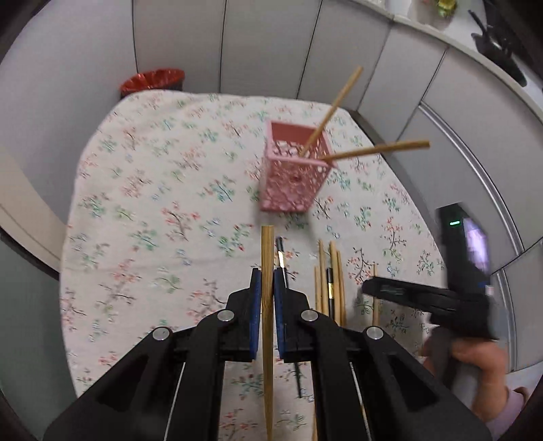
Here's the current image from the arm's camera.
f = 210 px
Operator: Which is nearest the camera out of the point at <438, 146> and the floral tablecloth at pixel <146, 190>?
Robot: The floral tablecloth at pixel <146, 190> is closer to the camera.
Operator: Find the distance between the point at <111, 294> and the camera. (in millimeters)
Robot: Roughly 187 millimeters.
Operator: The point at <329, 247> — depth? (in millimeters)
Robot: Estimated at 268 millimeters.
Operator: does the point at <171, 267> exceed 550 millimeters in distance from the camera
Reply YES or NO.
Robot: NO
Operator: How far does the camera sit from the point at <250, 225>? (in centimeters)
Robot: 26.7 centimeters from the camera.
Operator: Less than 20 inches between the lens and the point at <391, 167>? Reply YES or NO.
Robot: NO
